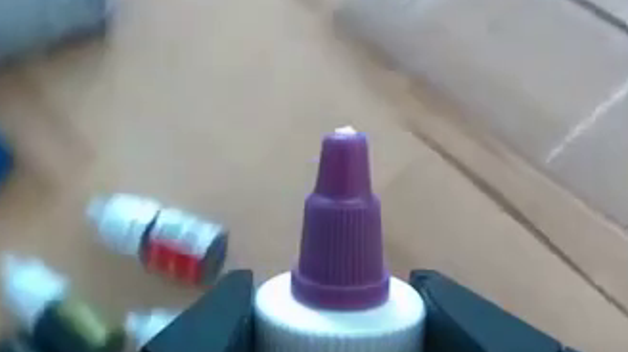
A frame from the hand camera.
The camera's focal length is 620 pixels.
> Relative to the camera, is the purple bottle @ [339, 270] nearer than the point at [171, 37]? Return a boolean.
True
